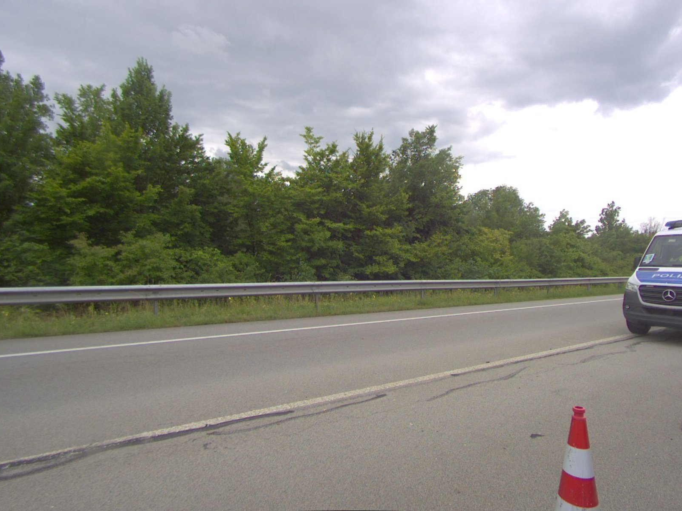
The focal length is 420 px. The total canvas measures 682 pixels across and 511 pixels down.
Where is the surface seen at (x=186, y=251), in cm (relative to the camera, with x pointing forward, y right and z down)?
(1484, -537, -13)

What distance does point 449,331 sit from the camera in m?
8.37

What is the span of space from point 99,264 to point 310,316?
6311 mm

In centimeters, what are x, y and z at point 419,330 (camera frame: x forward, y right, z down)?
(828, 157, 144)

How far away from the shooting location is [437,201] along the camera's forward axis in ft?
76.3

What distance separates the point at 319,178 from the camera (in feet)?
61.1

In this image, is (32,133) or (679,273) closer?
(679,273)

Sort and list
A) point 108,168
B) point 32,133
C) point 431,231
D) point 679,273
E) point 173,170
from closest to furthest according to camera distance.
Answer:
point 679,273 < point 108,168 < point 32,133 < point 173,170 < point 431,231

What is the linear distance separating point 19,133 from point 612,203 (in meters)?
51.5

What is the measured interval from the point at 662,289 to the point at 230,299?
1021 centimetres

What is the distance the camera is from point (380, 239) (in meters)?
18.1

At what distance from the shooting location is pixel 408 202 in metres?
23.8

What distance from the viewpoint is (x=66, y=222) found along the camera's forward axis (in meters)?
12.7

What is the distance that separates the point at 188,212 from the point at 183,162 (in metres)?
2.65

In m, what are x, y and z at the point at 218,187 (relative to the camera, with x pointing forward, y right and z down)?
(17.73, -5.12, -2.73)

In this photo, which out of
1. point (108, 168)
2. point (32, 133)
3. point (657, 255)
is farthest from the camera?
point (32, 133)

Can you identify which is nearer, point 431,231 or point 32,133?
point 32,133

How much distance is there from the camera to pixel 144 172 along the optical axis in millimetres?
15947

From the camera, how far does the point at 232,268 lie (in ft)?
57.1

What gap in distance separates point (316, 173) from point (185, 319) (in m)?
11.0

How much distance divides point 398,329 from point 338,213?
1482 centimetres

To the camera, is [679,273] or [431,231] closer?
[679,273]

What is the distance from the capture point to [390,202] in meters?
20.5
